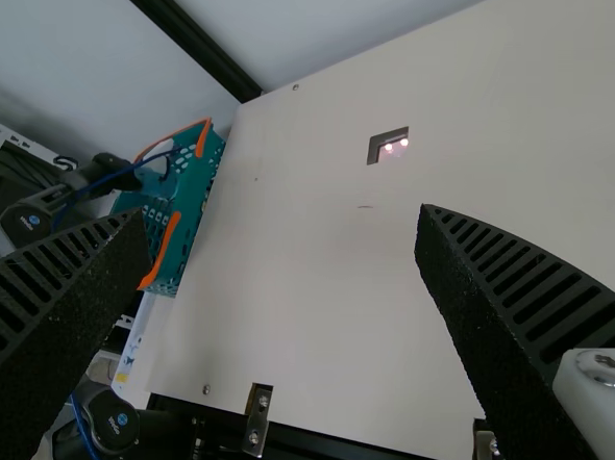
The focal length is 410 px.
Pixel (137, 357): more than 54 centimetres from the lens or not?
yes
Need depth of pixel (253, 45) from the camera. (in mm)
799 millimetres
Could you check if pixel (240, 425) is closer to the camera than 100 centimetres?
yes
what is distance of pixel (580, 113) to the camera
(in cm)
42.7 centimetres
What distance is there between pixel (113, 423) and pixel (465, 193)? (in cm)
49.3 centimetres
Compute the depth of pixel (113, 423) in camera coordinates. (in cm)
48.2 centimetres
